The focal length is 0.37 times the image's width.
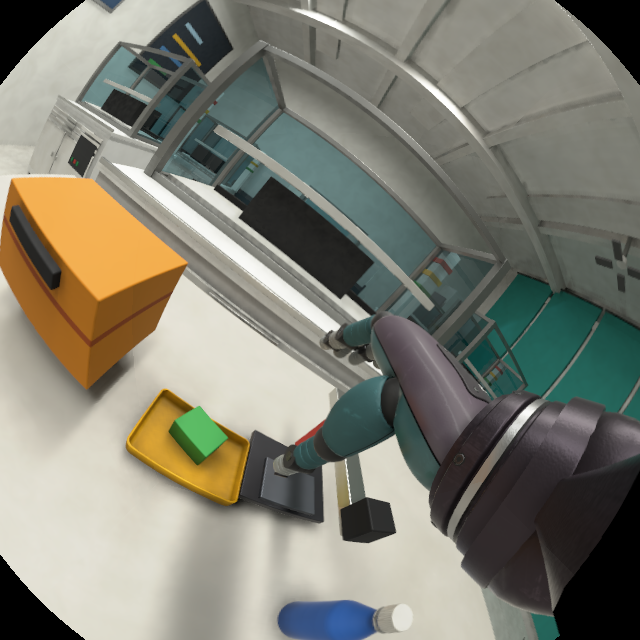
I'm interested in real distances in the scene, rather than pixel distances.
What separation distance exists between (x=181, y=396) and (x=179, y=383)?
0.025 meters

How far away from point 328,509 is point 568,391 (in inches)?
176.52

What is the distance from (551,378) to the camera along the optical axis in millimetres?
2632

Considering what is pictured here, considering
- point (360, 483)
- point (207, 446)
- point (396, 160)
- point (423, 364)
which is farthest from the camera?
point (396, 160)

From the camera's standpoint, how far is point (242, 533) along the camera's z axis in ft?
0.659

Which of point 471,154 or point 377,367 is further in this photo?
point 471,154

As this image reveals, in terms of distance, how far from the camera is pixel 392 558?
0.274 metres

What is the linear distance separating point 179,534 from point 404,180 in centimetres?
594.0

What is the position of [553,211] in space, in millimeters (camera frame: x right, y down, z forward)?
(3664, -1702, 2174)

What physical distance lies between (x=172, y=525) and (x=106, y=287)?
0.818 ft

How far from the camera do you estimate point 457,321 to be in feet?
3.264

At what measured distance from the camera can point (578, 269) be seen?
2452 millimetres

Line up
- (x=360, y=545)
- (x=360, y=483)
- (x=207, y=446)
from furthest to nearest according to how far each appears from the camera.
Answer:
1. (x=360, y=545)
2. (x=207, y=446)
3. (x=360, y=483)

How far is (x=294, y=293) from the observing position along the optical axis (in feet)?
2.925

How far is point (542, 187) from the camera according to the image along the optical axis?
2.099m

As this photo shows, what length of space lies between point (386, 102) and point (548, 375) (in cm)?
596.5

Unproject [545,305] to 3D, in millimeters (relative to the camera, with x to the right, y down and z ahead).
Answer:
(4781, -307, 3459)

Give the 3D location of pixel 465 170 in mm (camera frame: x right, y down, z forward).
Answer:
(2927, -3007, 3521)

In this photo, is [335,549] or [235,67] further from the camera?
[235,67]

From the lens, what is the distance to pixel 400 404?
84 mm

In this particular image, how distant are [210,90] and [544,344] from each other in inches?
216.29

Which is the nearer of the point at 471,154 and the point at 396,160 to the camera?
the point at 471,154

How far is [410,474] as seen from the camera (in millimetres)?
568
